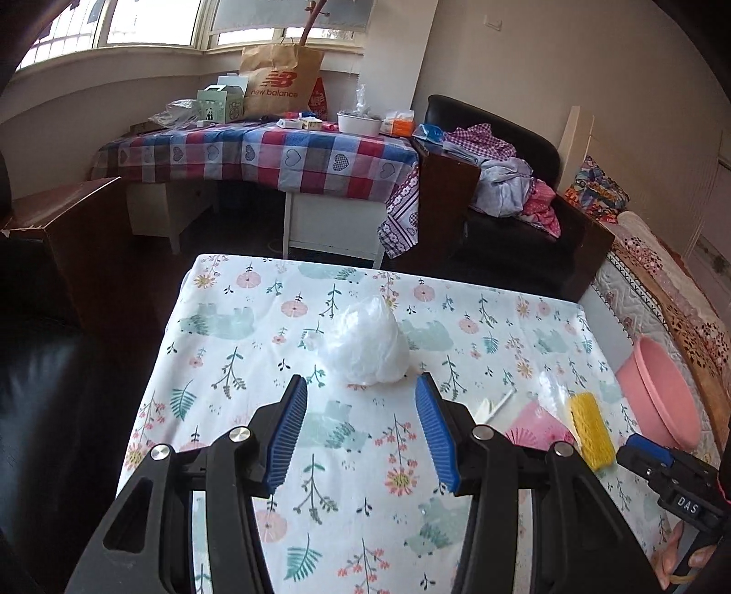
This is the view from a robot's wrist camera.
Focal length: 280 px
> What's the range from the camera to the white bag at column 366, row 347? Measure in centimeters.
18.2 centimeters
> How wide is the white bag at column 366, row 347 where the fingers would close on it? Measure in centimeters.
5.6 centimeters
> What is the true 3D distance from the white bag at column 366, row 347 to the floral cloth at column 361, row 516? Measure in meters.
0.110 meters
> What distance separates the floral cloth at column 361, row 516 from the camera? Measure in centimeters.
13.6 centimeters
